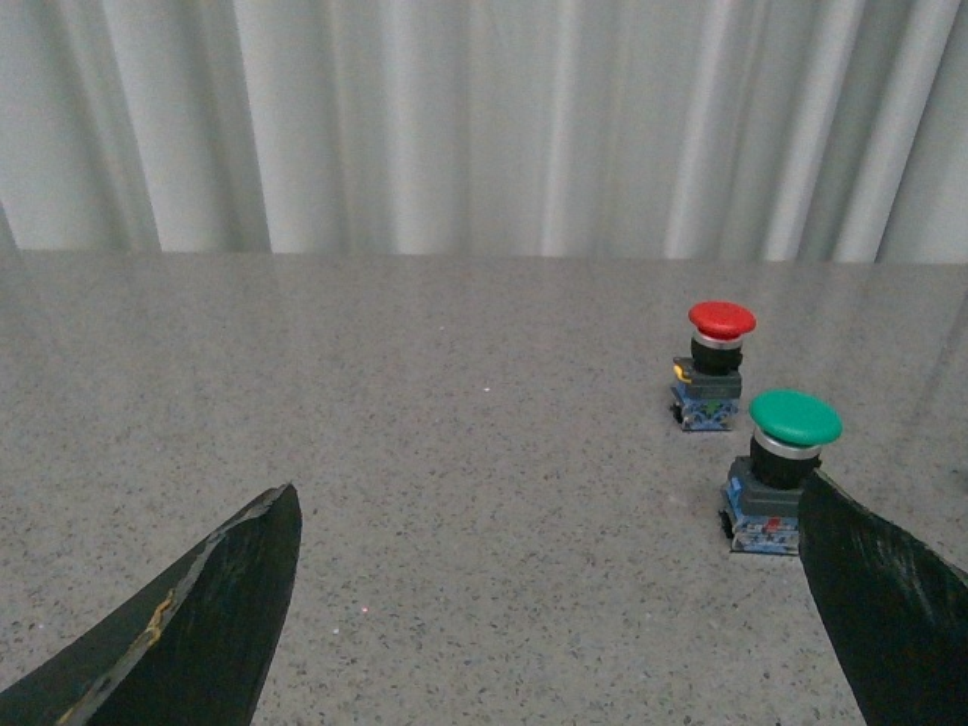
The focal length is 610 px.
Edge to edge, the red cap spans 36mm.
